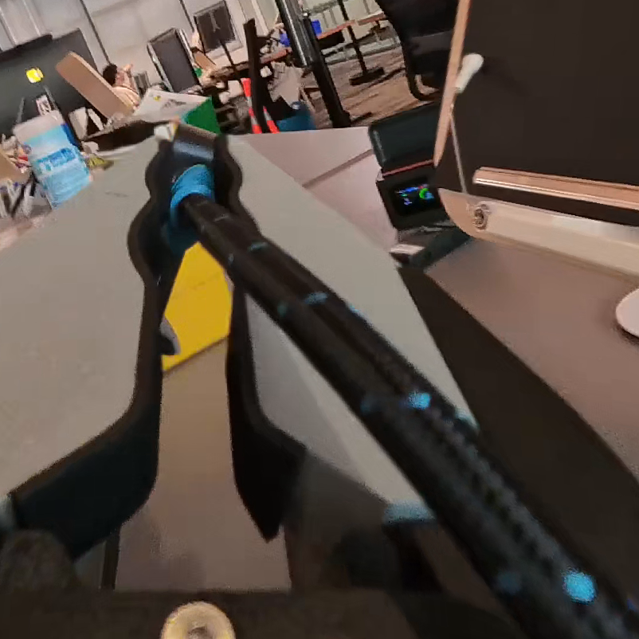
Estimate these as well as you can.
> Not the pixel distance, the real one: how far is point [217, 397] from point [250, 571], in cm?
The straight-line distance between point [217, 397] and point [250, 571] is 14.8 cm.
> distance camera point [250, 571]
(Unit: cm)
The depth of point [250, 571] is 30.3 cm.
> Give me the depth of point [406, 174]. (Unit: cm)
Point [406, 174] sits 55.3 cm from the camera.
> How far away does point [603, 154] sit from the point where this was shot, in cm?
From the lens, point [603, 154] is about 26.9 cm away.
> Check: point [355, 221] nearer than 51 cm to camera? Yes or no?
No.
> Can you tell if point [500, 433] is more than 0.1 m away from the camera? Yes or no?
No.
